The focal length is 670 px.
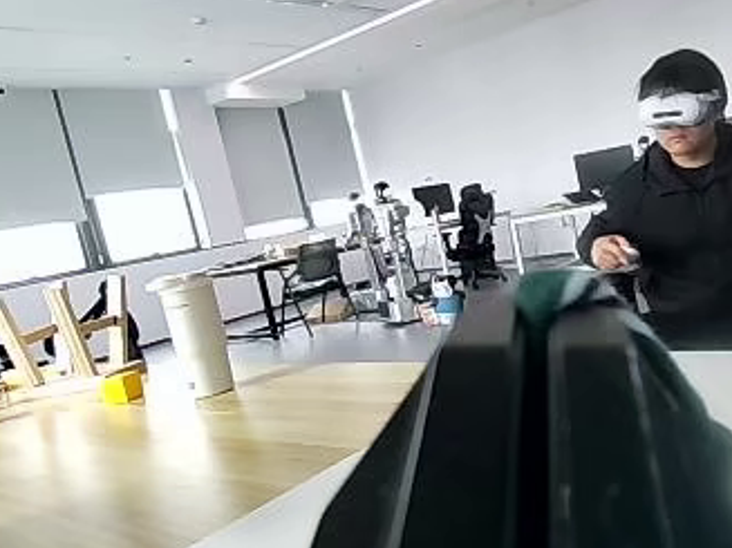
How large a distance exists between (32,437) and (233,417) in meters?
0.333

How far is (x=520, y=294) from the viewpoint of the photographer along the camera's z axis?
0.085 metres

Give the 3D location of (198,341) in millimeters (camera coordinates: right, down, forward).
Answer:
(-271, 111, 1232)

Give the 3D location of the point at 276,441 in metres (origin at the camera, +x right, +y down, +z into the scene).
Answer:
(-0.099, 0.196, 0.847)

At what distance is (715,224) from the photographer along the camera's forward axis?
110.4cm

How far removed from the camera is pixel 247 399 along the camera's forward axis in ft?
3.565

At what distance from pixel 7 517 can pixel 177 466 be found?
16.3 centimetres

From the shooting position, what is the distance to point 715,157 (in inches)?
43.51

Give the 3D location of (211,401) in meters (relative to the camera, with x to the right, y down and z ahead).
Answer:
(-0.227, 0.194, 1.127)

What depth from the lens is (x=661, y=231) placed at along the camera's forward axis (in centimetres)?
116.4

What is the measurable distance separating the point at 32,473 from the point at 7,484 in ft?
0.111

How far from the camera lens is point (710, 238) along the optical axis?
1110 millimetres

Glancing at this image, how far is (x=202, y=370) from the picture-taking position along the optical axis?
3.987ft

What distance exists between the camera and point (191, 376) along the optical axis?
1229mm

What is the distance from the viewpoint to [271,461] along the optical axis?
2.580 ft
